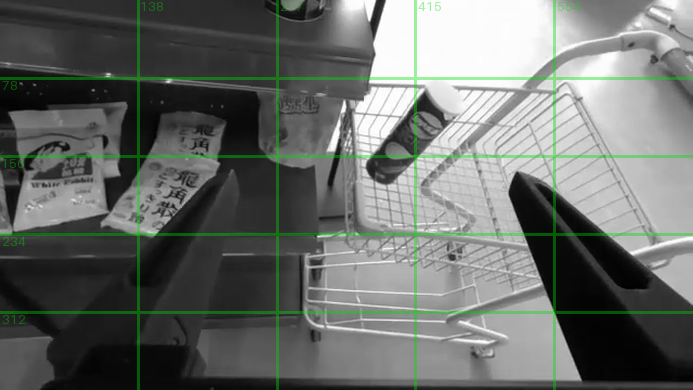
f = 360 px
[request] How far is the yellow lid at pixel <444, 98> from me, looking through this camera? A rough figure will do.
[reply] 52 centimetres
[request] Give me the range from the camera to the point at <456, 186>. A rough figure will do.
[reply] 149 centimetres
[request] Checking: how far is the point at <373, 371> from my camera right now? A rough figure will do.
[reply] 106 centimetres
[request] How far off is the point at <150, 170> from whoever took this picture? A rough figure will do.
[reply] 67 centimetres
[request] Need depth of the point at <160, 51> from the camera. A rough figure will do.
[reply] 30 centimetres
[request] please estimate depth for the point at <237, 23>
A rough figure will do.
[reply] 32 centimetres
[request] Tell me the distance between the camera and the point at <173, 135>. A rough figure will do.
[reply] 72 centimetres
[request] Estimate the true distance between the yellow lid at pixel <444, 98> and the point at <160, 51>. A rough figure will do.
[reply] 37 centimetres
